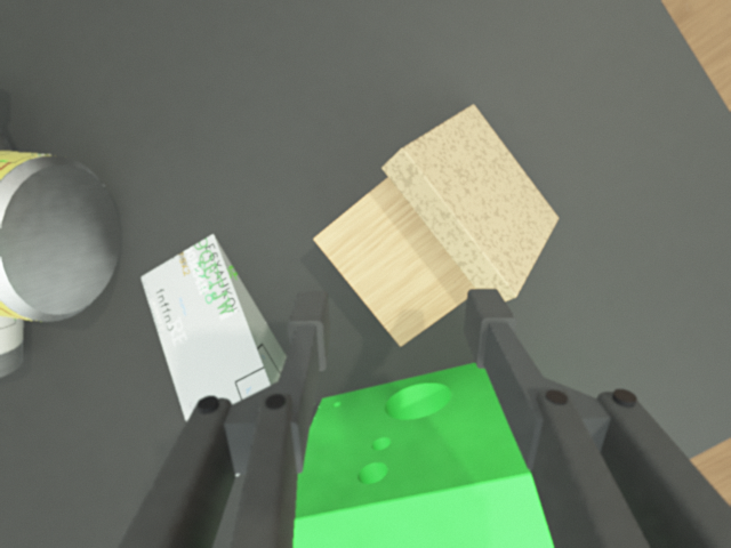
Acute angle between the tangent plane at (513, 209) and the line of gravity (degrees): 36°
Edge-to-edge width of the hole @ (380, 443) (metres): 0.009 meters
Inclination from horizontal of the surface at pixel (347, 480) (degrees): 90°
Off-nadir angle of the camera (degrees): 12°
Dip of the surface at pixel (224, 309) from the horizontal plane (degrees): 22°
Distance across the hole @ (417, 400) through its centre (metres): 0.037 meters
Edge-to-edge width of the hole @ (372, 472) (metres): 0.013 meters
